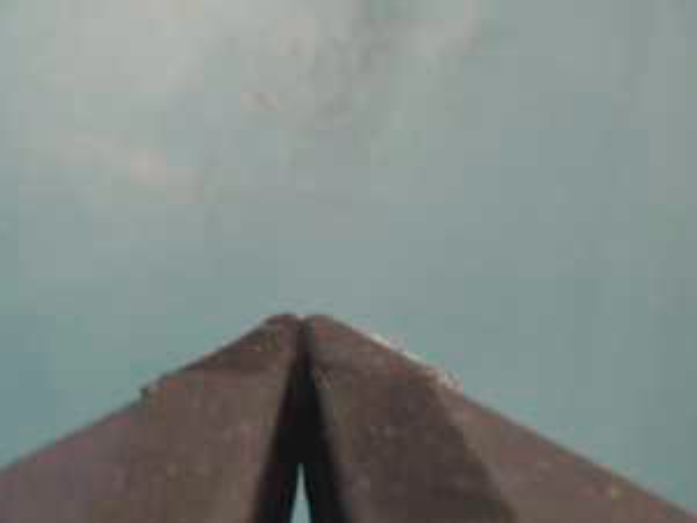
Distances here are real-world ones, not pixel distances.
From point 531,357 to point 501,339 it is 0.7 cm.
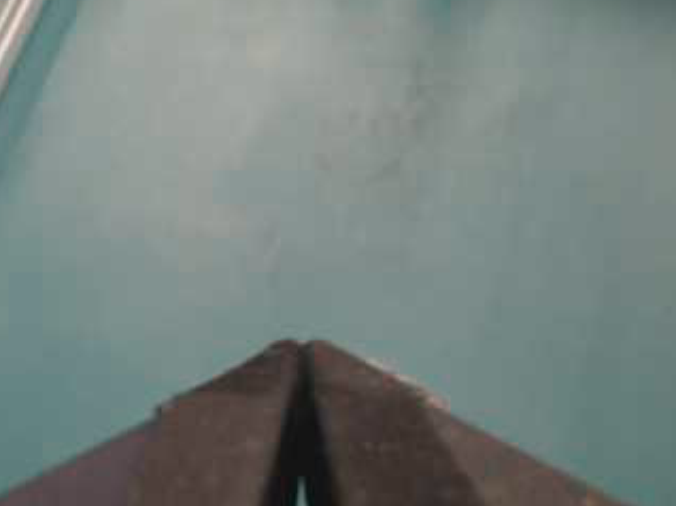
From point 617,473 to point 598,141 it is 8.7 cm.
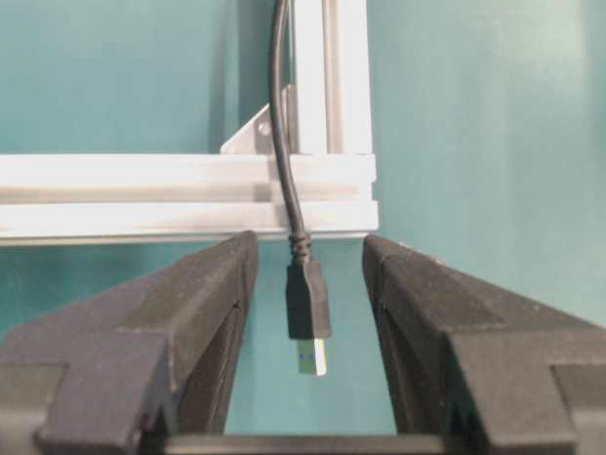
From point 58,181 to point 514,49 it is 20.8 cm.
